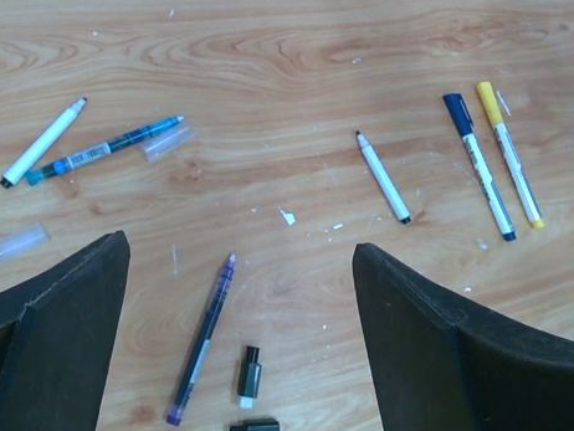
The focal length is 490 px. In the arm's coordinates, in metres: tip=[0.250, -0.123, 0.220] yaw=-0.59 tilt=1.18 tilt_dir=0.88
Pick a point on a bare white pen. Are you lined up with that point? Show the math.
Bare white pen: pixel (383, 176)
Spot straight below the gripper: (169, 296)
Error right in the picture: about 0.168 m
Error up in the picture: about 0.103 m
Picture right, in the arm's axes = (cos(yaw), sin(yaw)) = (cos(-0.59), sin(-0.59)) = (0.831, -0.556)
Picture up, in the arm's axes = (-sin(yaw), cos(yaw)) = (0.556, 0.831)
Move = error right * picture right + error up * picture up = 0.168 * (0.831, -0.556) + 0.103 * (0.556, 0.831) = (0.197, -0.008) m
New position = tip + move = (0.250, -0.123) + (0.197, -0.008) = (0.447, -0.131) m
Distance to move = sqrt(0.197^2 + (-0.008)^2) = 0.197 m
Lined up (within 0.02 m)? 0.197 >= 0.02, so no
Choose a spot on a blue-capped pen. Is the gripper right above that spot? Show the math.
Blue-capped pen: pixel (480, 167)
Spot straight below the gripper: (169, 296)
Error right in the picture: about 0.264 m
Error up in the picture: about 0.122 m
Picture right, in the arm's axes = (cos(yaw), sin(yaw)) = (cos(-0.59), sin(-0.59)) = (0.831, -0.556)
Picture up, in the arm's axes = (-sin(yaw), cos(yaw)) = (0.556, 0.831)
Move = error right * picture right + error up * picture up = 0.264 * (0.831, -0.556) + 0.122 * (0.556, 0.831) = (0.287, -0.045) m
New position = tip + move = (0.250, -0.123) + (0.287, -0.045) = (0.537, -0.168) m
Distance to move = sqrt(0.287^2 + (-0.045)^2) = 0.291 m
Lined up (within 0.02 m)? 0.291 >= 0.02, so no
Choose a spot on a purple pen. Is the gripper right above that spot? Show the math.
Purple pen: pixel (203, 338)
Spot straight below the gripper: (169, 296)
Error right in the picture: about 0.025 m
Error up in the picture: about -0.028 m
Picture right, in the arm's axes = (cos(yaw), sin(yaw)) = (cos(-0.59), sin(-0.59)) = (0.831, -0.556)
Picture up, in the arm's axes = (-sin(yaw), cos(yaw)) = (0.556, 0.831)
Move = error right * picture right + error up * picture up = 0.025 * (0.831, -0.556) + (-0.028) * (0.556, 0.831) = (0.005, -0.037) m
New position = tip + move = (0.250, -0.123) + (0.005, -0.037) = (0.255, -0.160) m
Distance to move = sqrt(0.005^2 + (-0.037)^2) = 0.037 m
Lined up (within 0.02 m)? 0.037 >= 0.02, so no
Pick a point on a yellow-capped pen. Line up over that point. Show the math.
Yellow-capped pen: pixel (510, 152)
Spot straight below the gripper: (169, 296)
Error right in the picture: about 0.297 m
Error up in the picture: about 0.140 m
Picture right, in the arm's axes = (cos(yaw), sin(yaw)) = (cos(-0.59), sin(-0.59)) = (0.831, -0.556)
Picture up, in the arm's axes = (-sin(yaw), cos(yaw)) = (0.556, 0.831)
Move = error right * picture right + error up * picture up = 0.297 * (0.831, -0.556) + 0.140 * (0.556, 0.831) = (0.325, -0.049) m
New position = tip + move = (0.250, -0.123) + (0.325, -0.049) = (0.575, -0.172) m
Distance to move = sqrt(0.325^2 + (-0.049)^2) = 0.329 m
Lined up to begin with (within 0.02 m)? 0.329 >= 0.02, so no
